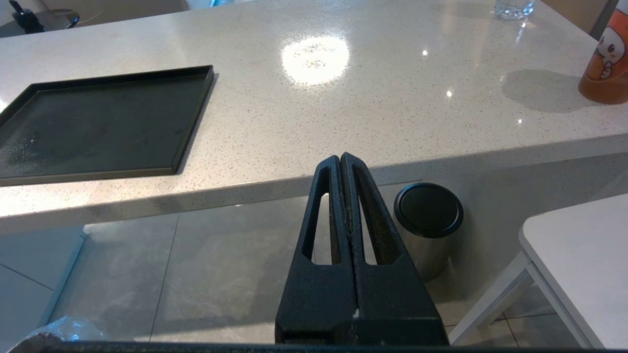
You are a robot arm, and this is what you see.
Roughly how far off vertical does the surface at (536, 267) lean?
Roughly 16 degrees.
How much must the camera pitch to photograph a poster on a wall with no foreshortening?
Roughly 49 degrees.
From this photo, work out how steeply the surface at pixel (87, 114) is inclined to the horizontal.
Roughly 1 degree.
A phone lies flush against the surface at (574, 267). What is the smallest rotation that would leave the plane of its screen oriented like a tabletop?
Roughly 1 degree.
